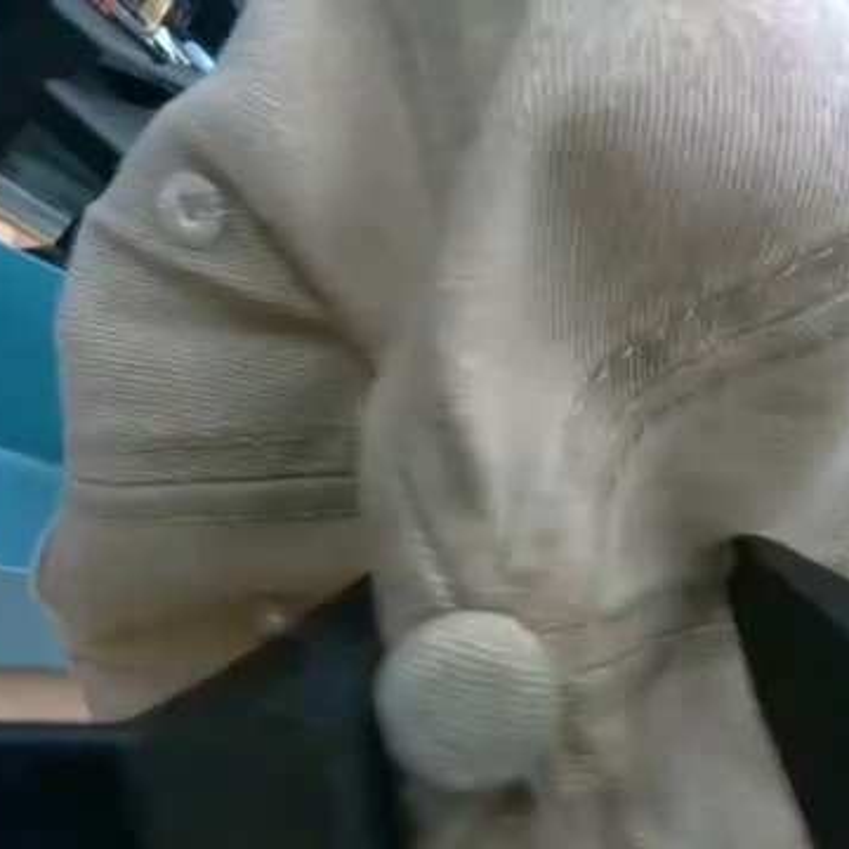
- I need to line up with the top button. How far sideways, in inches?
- 0.5 in to the left
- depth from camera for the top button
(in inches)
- roughly 2.9 in
